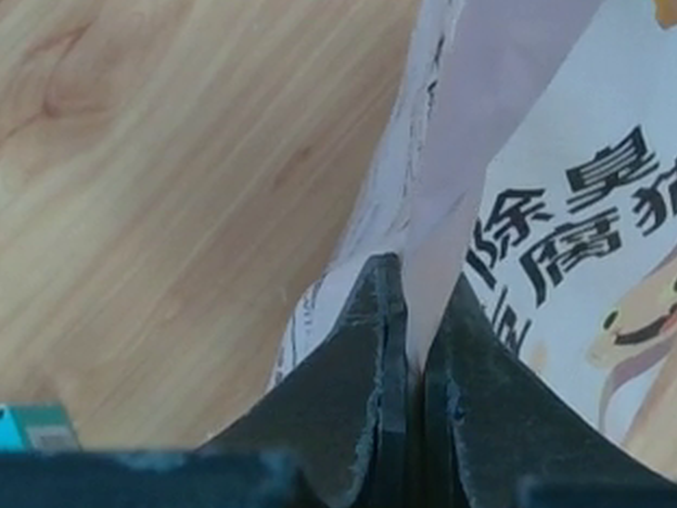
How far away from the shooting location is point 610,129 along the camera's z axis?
174mm

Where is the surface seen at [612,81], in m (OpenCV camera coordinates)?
(0.052, -0.032, 0.171)

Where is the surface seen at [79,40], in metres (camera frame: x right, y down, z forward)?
(-0.121, -0.101, 0.444)

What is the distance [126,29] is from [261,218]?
0.11 metres

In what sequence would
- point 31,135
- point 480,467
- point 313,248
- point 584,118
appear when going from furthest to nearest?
point 31,135 → point 313,248 → point 584,118 → point 480,467

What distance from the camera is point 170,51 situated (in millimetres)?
437

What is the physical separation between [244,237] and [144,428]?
0.09m

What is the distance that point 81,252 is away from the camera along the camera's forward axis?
0.43 metres

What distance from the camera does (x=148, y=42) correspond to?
439 mm

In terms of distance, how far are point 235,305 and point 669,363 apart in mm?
184

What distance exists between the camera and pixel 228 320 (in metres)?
0.41

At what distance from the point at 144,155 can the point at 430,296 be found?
330 millimetres

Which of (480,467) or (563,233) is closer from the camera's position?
(480,467)

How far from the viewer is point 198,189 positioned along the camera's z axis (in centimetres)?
42.4

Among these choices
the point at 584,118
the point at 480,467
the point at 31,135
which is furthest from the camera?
the point at 31,135

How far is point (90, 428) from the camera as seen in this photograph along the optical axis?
0.41 metres

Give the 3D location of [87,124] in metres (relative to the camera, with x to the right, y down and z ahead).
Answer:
(-0.113, -0.060, 0.436)

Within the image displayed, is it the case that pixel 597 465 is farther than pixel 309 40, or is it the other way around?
pixel 309 40

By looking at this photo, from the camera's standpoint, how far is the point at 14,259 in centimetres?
43.0

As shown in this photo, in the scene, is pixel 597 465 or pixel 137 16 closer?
pixel 597 465

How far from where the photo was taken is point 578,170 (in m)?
0.17

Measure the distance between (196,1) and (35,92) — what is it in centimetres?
8.5
